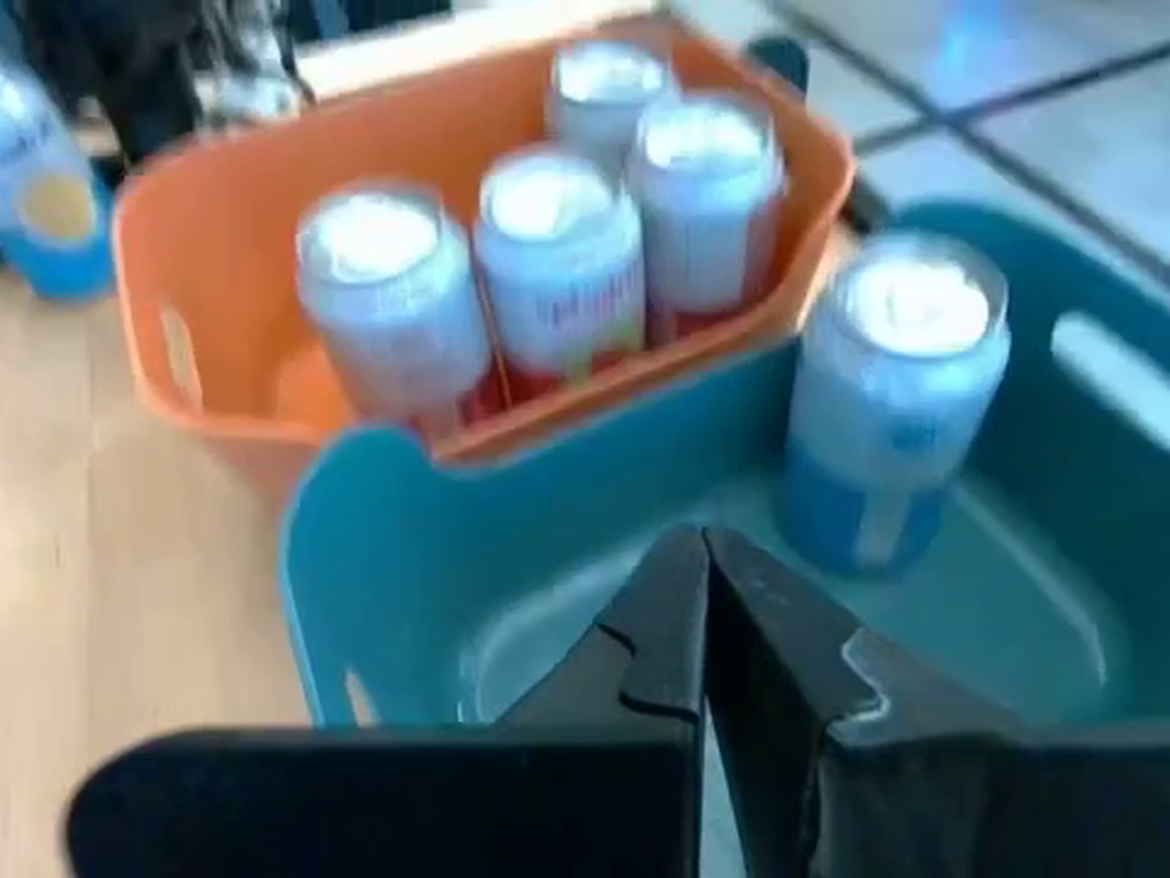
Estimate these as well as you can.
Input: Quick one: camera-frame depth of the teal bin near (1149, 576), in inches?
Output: 11.5
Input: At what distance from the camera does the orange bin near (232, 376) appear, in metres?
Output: 0.381
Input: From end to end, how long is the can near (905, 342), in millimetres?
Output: 134
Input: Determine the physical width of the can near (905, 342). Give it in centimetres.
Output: 6.4
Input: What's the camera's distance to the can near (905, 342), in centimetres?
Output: 24.9
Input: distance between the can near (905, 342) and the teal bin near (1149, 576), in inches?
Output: 5.5
